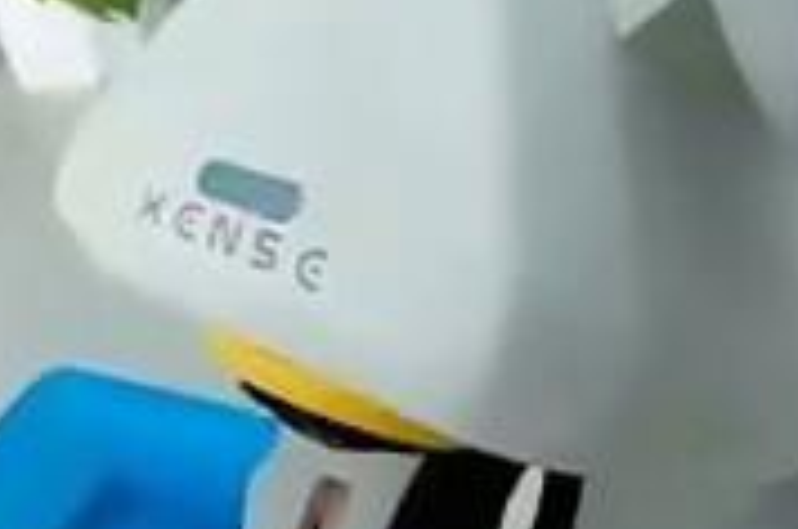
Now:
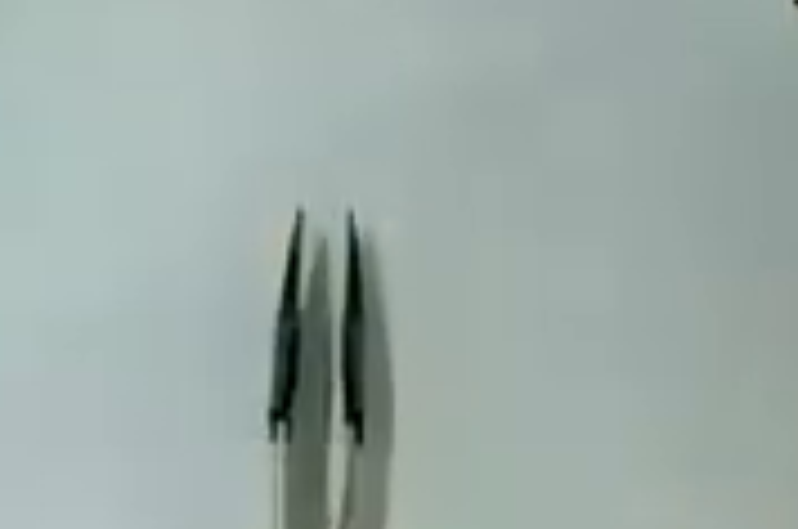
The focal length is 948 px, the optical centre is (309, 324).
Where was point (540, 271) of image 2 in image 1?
out of view
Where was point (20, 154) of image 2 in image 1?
out of view
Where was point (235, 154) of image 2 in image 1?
out of view
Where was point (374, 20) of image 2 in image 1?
out of view
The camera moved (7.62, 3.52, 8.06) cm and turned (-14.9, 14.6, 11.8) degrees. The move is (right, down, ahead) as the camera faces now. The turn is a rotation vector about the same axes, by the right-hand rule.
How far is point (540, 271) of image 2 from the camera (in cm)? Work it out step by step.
Same point in image 1: out of view, so can't triangulate
Depth ≈ 17.8 cm
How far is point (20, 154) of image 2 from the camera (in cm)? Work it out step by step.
Same point in image 1: out of view, so can't triangulate
Depth ≈ 21.8 cm
